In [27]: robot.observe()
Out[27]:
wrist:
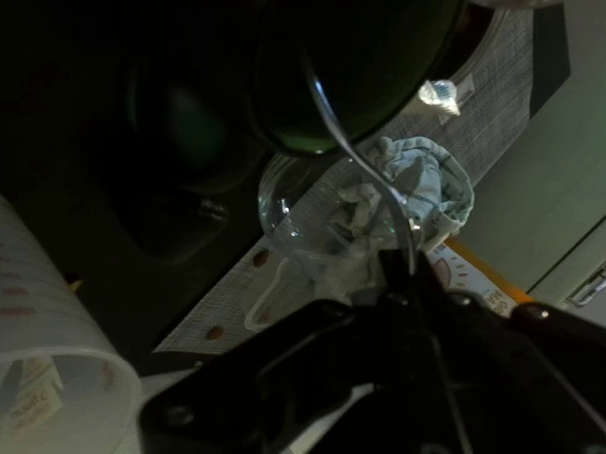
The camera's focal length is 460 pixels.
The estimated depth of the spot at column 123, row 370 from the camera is 0.177 meters.
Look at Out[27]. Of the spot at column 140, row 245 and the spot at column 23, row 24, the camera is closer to the spot at column 23, row 24.
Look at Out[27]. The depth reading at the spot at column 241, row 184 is 0.316 meters.
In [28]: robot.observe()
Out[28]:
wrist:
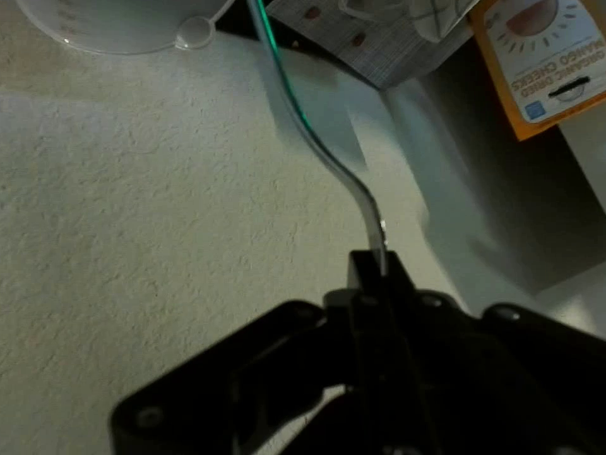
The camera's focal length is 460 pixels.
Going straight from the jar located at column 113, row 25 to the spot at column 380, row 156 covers 0.403 meters.
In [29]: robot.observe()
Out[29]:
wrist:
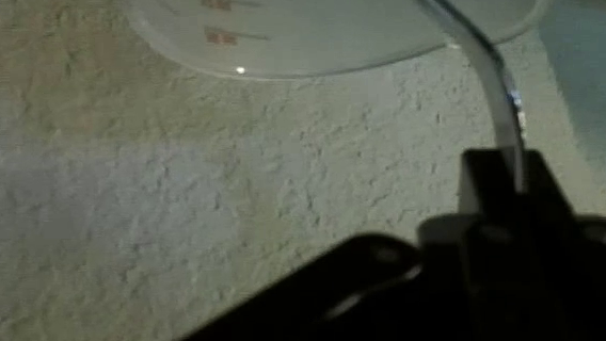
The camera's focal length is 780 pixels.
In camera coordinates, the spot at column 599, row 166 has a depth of 0.377 meters.
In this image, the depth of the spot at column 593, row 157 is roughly 0.379 meters.
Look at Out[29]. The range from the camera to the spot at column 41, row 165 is 0.233 meters.
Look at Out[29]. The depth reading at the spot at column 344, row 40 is 0.202 meters.
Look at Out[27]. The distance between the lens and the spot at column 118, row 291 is 0.314 meters.
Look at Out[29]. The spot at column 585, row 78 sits 0.404 meters from the camera.
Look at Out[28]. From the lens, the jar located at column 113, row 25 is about 0.278 meters away.
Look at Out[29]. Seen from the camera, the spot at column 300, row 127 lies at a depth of 0.288 meters.
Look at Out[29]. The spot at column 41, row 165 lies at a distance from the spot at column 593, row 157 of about 0.263 meters.
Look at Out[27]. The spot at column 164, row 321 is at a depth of 0.375 meters.
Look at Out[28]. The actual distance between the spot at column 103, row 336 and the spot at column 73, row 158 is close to 0.127 meters.
